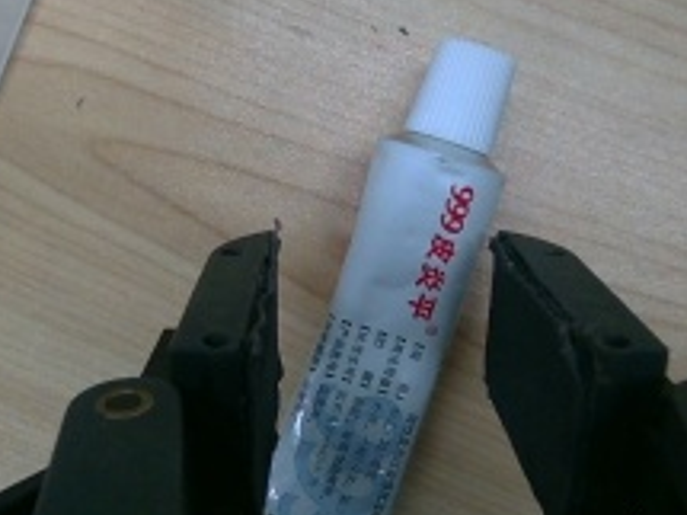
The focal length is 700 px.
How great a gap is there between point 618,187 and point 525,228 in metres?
0.018

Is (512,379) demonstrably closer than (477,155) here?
Yes

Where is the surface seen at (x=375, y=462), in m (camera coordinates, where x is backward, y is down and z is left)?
(-0.113, 0.033, -0.005)

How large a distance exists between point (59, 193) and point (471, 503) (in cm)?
9.6

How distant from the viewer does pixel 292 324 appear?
129mm

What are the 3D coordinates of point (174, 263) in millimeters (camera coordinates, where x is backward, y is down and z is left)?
(-129, 1, 32)

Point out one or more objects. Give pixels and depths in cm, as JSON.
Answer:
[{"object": "white tube", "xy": [404, 340], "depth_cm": 11.1}]

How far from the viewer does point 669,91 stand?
0.410 ft

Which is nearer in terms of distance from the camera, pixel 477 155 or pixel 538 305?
pixel 538 305

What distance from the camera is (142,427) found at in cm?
6.4

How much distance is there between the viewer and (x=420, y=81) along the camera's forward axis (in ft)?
0.414

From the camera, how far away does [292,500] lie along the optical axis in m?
0.114

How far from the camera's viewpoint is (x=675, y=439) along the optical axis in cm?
6.6

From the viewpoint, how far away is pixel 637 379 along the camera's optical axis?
7.0 centimetres

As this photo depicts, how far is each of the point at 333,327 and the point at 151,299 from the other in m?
0.038

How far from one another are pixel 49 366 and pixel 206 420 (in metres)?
0.072

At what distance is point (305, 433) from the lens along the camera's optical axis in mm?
113
